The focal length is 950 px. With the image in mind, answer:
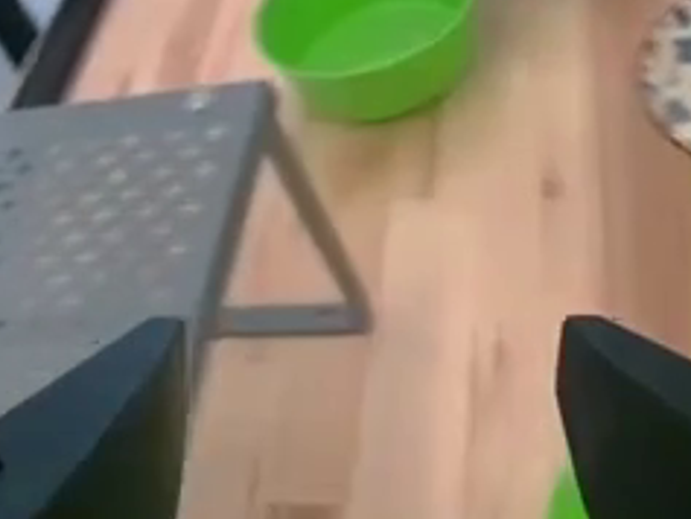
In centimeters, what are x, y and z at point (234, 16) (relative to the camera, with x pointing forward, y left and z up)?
(58.0, 7.0, 15.2)

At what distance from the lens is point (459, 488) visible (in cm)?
35.6

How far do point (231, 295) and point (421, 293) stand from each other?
91mm

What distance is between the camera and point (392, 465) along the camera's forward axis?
0.369 metres

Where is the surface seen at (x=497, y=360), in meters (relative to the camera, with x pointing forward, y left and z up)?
(0.383, -0.060, -0.039)

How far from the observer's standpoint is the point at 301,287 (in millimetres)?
434

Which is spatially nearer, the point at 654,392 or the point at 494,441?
the point at 654,392

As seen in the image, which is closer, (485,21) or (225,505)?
(225,505)

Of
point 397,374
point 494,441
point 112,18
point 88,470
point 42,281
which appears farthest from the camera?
point 112,18

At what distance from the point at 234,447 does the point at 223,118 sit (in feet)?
0.494

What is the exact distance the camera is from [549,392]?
367mm

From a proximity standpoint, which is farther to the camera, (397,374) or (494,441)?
(397,374)

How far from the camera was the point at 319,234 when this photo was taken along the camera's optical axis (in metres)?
0.361

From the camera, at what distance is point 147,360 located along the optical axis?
0.093 m

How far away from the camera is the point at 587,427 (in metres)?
0.101

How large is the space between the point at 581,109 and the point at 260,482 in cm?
22.5

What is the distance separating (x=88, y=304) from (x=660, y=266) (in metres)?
0.229

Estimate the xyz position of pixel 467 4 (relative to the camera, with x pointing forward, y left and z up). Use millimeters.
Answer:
(450, -58, 122)

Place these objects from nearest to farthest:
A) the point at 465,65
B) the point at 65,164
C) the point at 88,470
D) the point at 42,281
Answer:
the point at 88,470 → the point at 42,281 → the point at 65,164 → the point at 465,65

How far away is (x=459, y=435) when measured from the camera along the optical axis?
36.7 centimetres

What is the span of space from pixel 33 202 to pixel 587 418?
24.9cm

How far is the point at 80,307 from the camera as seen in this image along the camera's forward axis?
275 millimetres
